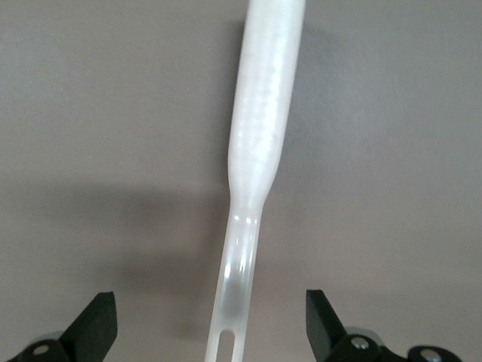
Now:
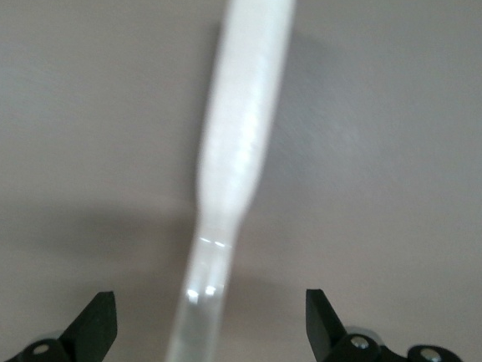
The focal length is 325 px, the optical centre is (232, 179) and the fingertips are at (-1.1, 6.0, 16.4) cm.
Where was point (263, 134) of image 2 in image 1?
[282, 125]
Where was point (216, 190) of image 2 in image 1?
[244, 176]
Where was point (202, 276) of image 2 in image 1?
[236, 253]
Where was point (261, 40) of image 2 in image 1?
[276, 42]
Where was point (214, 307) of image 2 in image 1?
[245, 281]
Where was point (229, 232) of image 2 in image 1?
[256, 213]
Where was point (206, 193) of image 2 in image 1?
[236, 179]
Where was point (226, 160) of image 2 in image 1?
[252, 150]
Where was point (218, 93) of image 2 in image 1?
[241, 91]
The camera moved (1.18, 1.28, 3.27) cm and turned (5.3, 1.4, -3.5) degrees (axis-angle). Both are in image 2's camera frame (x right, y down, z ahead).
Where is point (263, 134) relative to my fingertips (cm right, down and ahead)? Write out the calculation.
In image 1: (282, 125)
Lens distortion: small
With the camera's turn undone = (282, 125) rotated by (-5.3, -1.4, 3.5) degrees = (276, 158)
Shift in y = 158 - 134 = 24 px
Pixels from centre = 158 - 179 = -21 px
Depth = (focal length · move down - pixels from centre · move ahead) / shift = (325 · 1.28 - (-21) · 3.27) / 24 = (416 - (-68.67)) / 24 = 484.67 / 24 = 20.2 cm
Right of the camera = (x - centre x) · depth / focal length = (263 - 232) · 20.2 / 325 = 1.9 cm
Down from the camera = (y - centre y) · depth / focal length = (134 - 179) · 20.2 / 325 = -2.8 cm
Offset = (right, down, depth) - fingertips = (1.9, -2.8, 20.2) - (-1.1, 6.0, 16.4) = (3.0, -8.8, 3.8) cm
Between the fingers? no
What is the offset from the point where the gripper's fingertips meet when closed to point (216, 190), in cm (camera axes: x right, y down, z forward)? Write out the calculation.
In image 1: (244, 176)
Lens distortion: small
With the camera's turn undone = (244, 176) rotated by (-5.3, -1.4, 3.5) degrees = (235, 207)
Shift in x = 235 - 216 = 19 px
Pixels from centre = 235 - 232 = 3 px
Depth = (focal length · move right - pixels from centre · move ahead) / shift = (325 · 1.18 - 3 · 3.27) / 19 = (383.5 - 9.81) / 19 = 373.69 / 19 = 19.7 cm
Right of the camera = (x - centre x) · depth / focal length = (216 - 232) · 19.7 / 325 = -1.0 cm
Down from the camera = (y - centre y) · depth / focal length = (190 - 179) · 19.7 / 325 = 0.7 cm
Offset = (right, down, depth) - fingertips = (-1.0, 0.7, 19.7) - (-1.1, 6.0, 16.4) = (0.1, -5.3, 3.3) cm
Between the fingers? no
